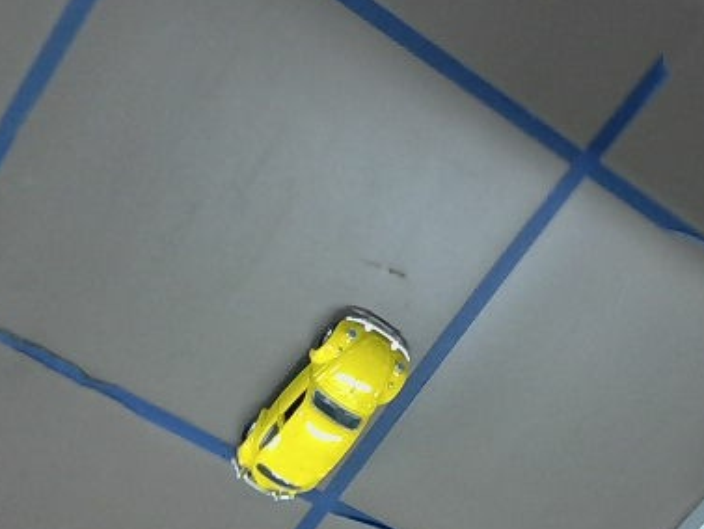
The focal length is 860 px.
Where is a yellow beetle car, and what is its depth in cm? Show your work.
Position in the image: (356, 371)
Endpoints: (258, 488), (392, 326)
Size in pixels = sqrt((392 - 258)^2 + (488 - 326)^2) = 210 px
Physical size ≈ 11.3 cm
Distance from the camera = focal length * physical size / size in pixels = 860 * 11.3 / 210 = 46.3 cm
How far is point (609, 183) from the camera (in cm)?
44.0
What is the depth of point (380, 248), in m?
0.44
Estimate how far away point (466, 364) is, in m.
0.47
